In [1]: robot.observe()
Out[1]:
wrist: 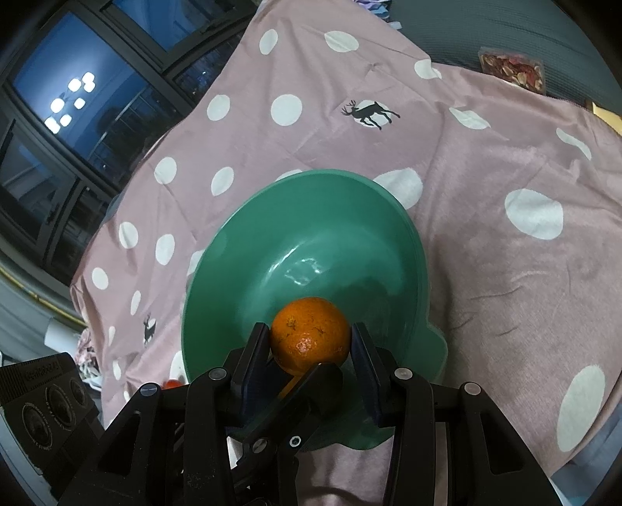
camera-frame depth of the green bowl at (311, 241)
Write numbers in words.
twenty-four centimetres
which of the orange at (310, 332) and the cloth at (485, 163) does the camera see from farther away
the cloth
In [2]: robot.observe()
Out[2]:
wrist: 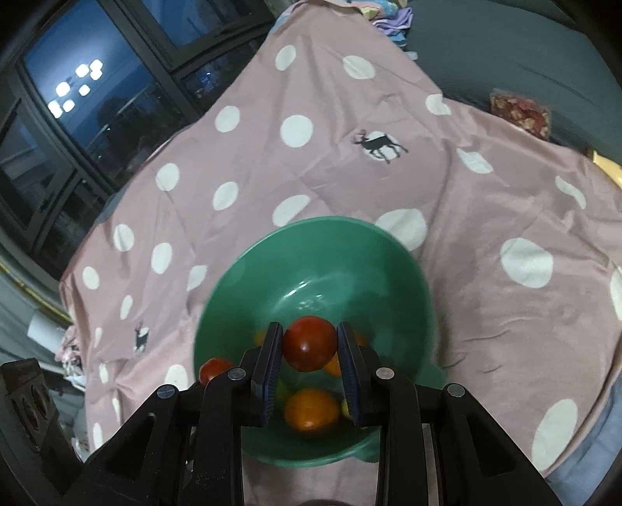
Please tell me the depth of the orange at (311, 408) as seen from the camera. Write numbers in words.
sixteen centimetres
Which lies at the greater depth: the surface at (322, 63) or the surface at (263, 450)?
the surface at (322, 63)
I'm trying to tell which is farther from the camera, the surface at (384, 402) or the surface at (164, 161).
the surface at (164, 161)
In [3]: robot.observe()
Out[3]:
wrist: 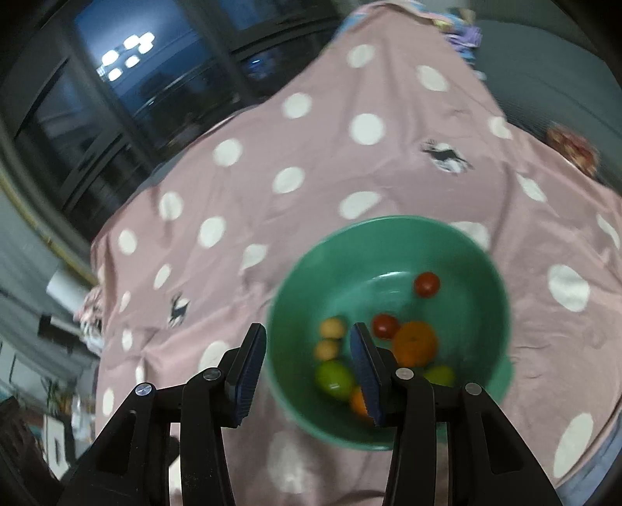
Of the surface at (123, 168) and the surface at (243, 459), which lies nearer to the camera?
the surface at (243, 459)
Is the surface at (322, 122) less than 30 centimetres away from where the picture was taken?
no
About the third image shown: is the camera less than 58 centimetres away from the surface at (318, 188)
yes
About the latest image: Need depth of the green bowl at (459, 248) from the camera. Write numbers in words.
nineteen centimetres
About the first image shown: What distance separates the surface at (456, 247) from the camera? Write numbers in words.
eighteen centimetres
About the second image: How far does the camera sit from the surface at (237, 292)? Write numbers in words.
twenty-four centimetres
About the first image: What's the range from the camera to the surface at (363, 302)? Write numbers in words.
twenty centimetres
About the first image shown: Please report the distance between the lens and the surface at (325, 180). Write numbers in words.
nineteen centimetres
